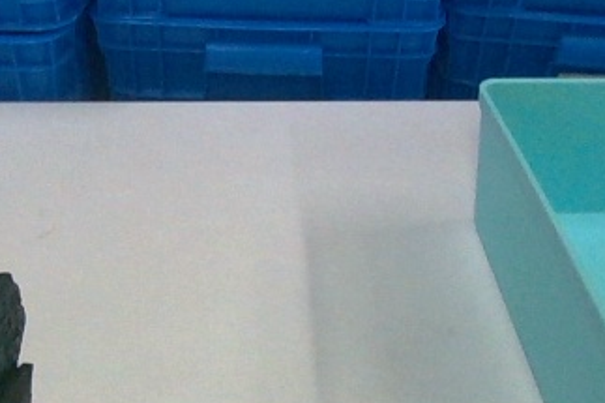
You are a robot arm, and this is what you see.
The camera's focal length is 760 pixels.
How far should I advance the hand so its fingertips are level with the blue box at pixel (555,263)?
About 18.4 cm.
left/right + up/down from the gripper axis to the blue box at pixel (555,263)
12.0 cm to the right and 16.2 cm down.
